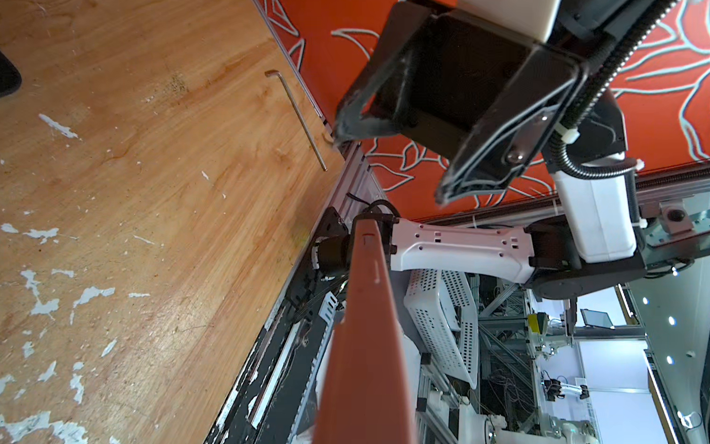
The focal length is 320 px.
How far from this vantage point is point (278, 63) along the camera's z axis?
0.557 meters

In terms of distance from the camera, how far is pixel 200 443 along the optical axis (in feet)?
1.119

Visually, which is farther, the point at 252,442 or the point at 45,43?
the point at 45,43

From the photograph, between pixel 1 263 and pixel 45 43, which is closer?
pixel 1 263

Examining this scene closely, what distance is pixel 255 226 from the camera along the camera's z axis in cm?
45.2

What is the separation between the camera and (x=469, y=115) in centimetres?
17.7

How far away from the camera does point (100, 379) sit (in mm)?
281

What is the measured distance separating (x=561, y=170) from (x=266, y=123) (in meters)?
0.411

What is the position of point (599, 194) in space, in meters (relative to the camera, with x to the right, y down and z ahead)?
(0.236, -0.025, 0.304)

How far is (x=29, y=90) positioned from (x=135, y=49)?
0.376 feet

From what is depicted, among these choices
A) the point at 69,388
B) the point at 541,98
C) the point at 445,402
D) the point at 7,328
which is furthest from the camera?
the point at 445,402

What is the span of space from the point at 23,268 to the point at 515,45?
14.49 inches

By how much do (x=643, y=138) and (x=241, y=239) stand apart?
0.727 m

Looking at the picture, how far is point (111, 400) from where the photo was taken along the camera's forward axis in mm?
285

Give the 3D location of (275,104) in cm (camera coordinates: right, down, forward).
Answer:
(-13.3, -18.6, 53.3)

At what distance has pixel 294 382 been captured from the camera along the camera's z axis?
465 millimetres

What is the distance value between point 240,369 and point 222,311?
0.071m

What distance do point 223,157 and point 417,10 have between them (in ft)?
1.119

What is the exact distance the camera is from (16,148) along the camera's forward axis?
0.850 ft

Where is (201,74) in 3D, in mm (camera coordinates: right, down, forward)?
(-203, -183, 419)

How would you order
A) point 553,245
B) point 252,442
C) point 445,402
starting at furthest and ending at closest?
point 445,402 → point 553,245 → point 252,442

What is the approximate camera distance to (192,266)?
36.6 cm

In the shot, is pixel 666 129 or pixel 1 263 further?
pixel 666 129
